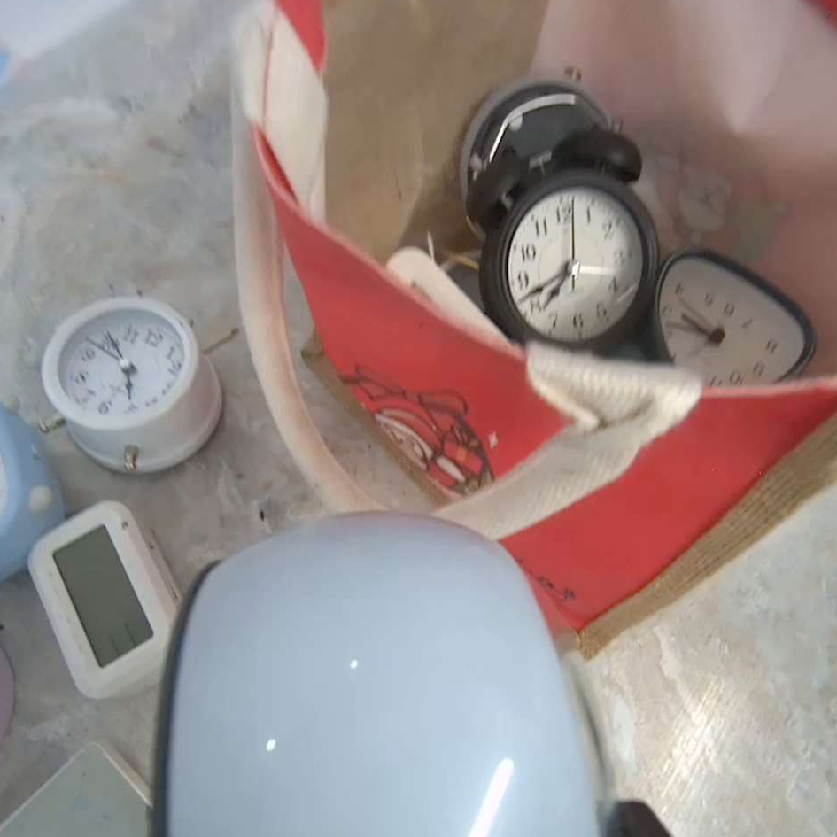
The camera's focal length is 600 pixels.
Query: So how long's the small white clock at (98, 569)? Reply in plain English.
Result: Approximately 0.091 m.
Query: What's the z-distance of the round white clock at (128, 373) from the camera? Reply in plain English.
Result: The depth is 0.327 m.
